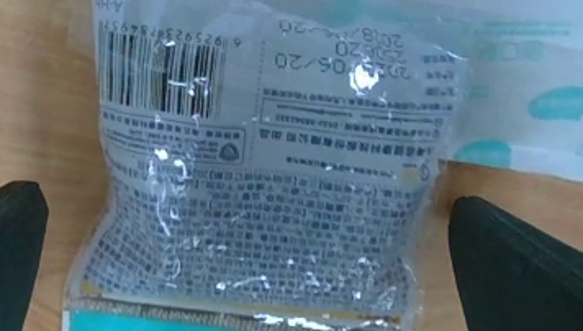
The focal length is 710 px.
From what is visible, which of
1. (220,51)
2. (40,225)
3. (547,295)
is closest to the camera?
(547,295)

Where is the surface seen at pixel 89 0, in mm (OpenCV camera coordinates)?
(-40, -33, 136)

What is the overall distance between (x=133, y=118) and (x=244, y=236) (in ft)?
0.11

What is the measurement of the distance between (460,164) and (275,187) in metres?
0.04

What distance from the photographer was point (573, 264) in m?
0.11

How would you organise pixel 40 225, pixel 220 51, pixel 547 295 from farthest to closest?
pixel 40 225, pixel 220 51, pixel 547 295

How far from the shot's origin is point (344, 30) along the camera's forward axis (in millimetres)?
130

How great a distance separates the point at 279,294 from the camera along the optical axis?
0.15 m

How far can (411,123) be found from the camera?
0.13 m

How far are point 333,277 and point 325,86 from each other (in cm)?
4.1

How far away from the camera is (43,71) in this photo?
14.3 centimetres

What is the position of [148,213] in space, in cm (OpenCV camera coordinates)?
(-2.8, 0.9, 13.9)

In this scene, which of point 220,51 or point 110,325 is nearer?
point 220,51

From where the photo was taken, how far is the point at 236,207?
139 millimetres

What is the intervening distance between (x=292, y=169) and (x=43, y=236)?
5.9 cm

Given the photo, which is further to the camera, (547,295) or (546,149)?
(546,149)

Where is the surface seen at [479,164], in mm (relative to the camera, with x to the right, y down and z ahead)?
(39, 0, 150)

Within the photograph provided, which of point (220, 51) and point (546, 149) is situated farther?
point (546, 149)

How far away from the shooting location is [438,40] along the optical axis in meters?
0.14

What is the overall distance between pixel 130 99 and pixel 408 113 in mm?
52

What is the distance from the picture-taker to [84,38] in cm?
14.0

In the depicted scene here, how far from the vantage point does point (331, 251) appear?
144mm

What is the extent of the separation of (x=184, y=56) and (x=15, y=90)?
0.04m
